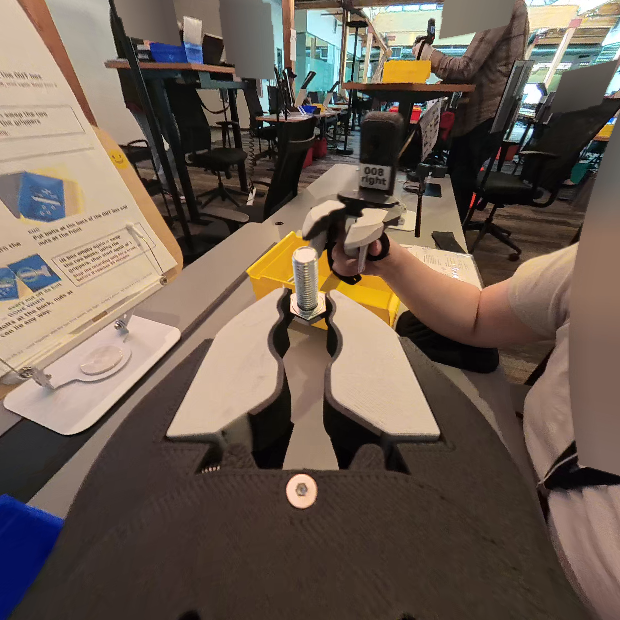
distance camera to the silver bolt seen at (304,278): 3.9 inches
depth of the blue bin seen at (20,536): 9.3 inches
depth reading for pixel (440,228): 40.7 inches
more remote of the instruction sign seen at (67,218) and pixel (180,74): pixel (180,74)
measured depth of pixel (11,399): 15.6 inches
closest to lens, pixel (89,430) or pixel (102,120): pixel (89,430)
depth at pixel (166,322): 21.3 inches
